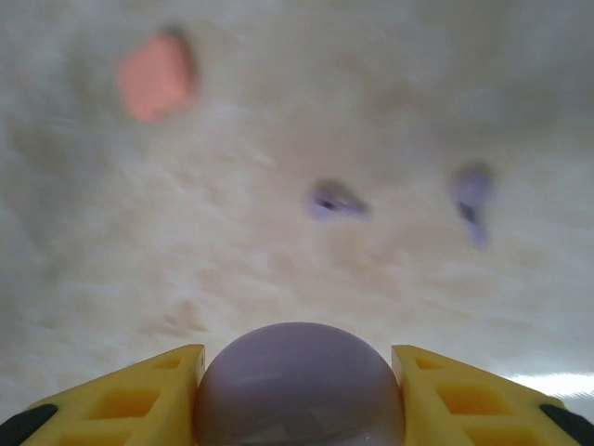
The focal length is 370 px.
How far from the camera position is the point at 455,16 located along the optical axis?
0.16 metres

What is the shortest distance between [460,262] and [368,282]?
0.157 ft

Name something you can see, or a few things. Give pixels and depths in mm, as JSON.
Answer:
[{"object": "rounded purple case", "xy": [299, 386], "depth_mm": 76}]

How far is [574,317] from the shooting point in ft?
0.50

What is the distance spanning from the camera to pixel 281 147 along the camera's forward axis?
21.2 cm

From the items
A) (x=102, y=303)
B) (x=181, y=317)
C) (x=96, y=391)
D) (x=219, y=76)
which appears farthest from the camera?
(x=102, y=303)

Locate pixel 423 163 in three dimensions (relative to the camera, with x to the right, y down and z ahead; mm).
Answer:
(60, -30, 173)

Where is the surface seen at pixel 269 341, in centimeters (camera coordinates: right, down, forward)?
(-0.6, 2.6, 8.4)

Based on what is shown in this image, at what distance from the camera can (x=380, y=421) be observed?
7.7 centimetres

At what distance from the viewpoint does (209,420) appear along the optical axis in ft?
0.26

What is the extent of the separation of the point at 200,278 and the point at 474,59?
212mm

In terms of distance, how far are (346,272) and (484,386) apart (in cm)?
13.3

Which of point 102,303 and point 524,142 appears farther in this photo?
point 102,303

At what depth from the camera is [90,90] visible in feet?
0.97

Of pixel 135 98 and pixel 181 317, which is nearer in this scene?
pixel 135 98

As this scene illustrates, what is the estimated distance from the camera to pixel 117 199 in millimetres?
301

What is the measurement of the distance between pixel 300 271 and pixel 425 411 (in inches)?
6.07

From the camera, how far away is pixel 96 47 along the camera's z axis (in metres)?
0.28
